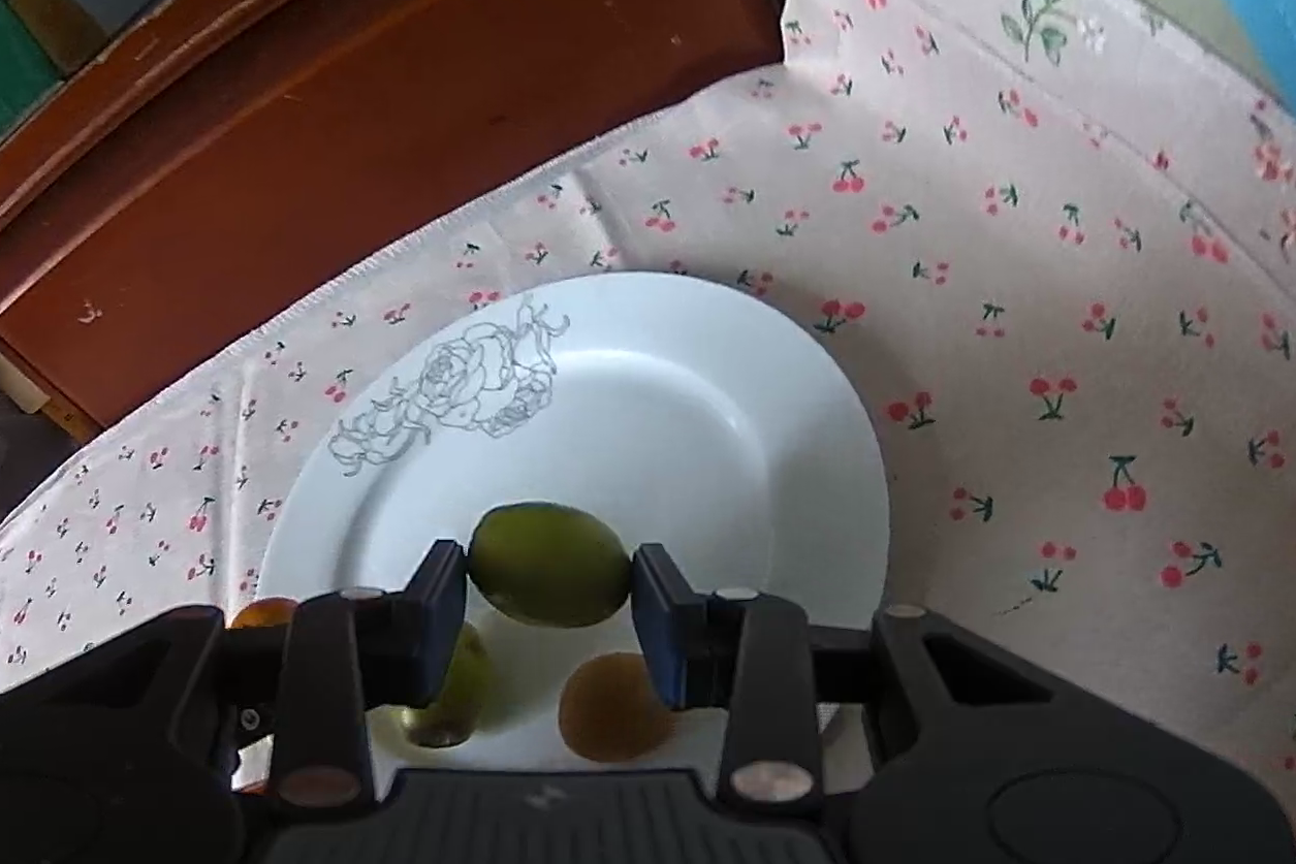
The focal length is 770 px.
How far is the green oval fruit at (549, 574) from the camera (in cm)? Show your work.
True size ≈ 2.3 cm
Edges: (549, 503), (549, 626)
Apparent size = 626 − 503 = 123 px
Depth = focal length × true size ÷ apparent size = 770 × 2.3 ÷ 123 = 14.4 cm
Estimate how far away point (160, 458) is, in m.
0.359
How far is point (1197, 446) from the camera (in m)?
0.149
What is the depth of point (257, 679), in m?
0.084
